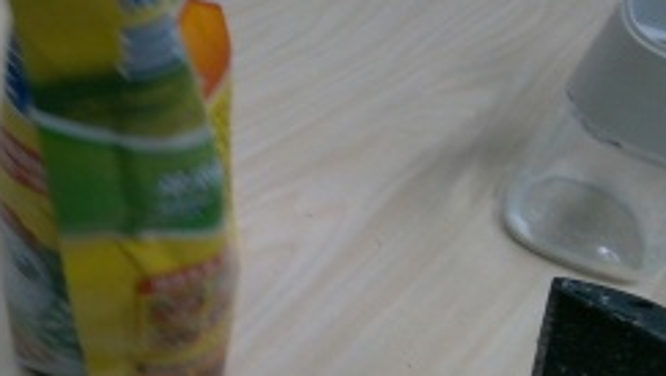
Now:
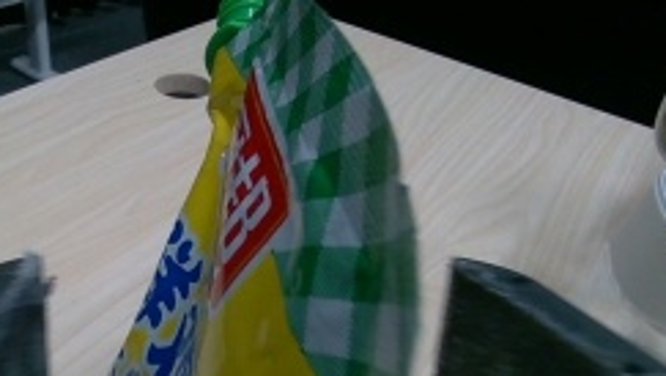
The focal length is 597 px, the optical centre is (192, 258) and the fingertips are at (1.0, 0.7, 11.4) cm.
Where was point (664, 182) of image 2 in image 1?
[633, 1]
